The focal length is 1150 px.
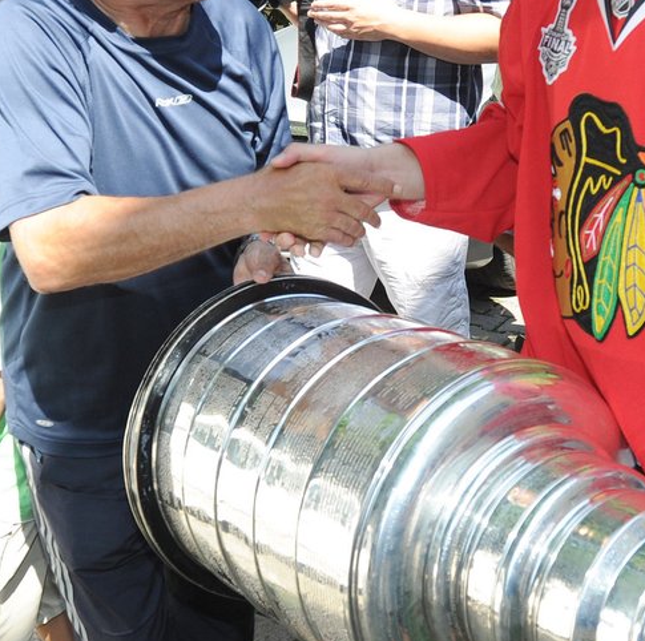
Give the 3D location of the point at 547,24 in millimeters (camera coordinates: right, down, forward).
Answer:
(339, -447, 1702)

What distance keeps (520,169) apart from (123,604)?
3.63 ft

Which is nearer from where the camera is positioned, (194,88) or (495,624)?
(495,624)

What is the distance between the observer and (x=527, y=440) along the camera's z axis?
131 centimetres

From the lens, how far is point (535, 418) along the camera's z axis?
53.9 inches

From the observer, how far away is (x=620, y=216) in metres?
1.52

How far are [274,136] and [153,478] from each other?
2.68 ft

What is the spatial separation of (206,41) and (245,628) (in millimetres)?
1225

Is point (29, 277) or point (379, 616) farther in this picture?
point (29, 277)

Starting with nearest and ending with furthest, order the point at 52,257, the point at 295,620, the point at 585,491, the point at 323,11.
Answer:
the point at 585,491 < the point at 295,620 < the point at 52,257 < the point at 323,11

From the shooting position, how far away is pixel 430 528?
1267 mm

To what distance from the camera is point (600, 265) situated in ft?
5.17

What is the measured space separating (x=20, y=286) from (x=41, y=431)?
266 mm

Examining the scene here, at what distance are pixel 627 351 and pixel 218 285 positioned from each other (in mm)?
892

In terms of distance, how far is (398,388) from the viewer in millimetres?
1409

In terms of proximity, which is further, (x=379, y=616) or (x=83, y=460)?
(x=83, y=460)

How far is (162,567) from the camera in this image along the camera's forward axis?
2256 millimetres

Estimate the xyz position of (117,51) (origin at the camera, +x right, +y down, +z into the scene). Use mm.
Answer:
(-352, -465, 1996)

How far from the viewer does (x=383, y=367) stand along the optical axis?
1.47 meters

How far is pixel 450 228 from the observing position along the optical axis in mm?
2016

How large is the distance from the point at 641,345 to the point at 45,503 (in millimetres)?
1203

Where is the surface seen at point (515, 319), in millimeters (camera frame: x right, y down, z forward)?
(876, -4, 5201)

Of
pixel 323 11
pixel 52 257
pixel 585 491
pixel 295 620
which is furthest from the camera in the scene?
pixel 323 11
